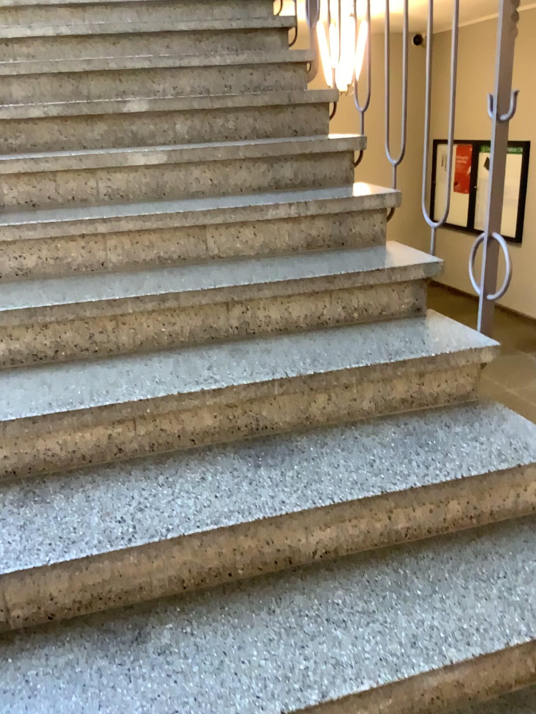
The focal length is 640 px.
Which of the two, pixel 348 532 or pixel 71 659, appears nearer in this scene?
pixel 71 659

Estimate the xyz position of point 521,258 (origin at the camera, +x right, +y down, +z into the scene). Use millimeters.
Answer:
(662, -257, 1669)

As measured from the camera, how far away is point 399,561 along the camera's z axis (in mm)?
1387

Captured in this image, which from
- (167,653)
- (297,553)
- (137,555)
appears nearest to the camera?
(167,653)

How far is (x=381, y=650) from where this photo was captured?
3.78 feet

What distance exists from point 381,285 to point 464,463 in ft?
2.01

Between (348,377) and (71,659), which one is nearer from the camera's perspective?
(71,659)

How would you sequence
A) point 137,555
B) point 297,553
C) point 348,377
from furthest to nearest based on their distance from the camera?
point 348,377
point 297,553
point 137,555

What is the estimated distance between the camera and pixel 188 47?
8.60 ft

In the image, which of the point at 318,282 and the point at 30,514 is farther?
the point at 318,282

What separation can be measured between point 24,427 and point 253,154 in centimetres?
130

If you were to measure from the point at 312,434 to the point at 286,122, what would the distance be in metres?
1.41

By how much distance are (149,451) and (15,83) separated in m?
1.78

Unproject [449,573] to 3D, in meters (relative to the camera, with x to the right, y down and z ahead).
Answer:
(0.38, 0.45, 1.34)

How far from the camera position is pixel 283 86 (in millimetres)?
2485

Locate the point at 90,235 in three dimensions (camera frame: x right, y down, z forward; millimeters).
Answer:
(-531, -364, 1894)

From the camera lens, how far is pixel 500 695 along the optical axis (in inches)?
48.6

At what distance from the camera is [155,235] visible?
194cm

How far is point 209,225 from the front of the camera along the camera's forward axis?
1972mm

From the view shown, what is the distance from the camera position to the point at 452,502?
144cm

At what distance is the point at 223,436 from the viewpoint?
1564 mm

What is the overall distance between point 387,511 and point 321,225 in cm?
101

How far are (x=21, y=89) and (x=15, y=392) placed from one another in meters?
1.53
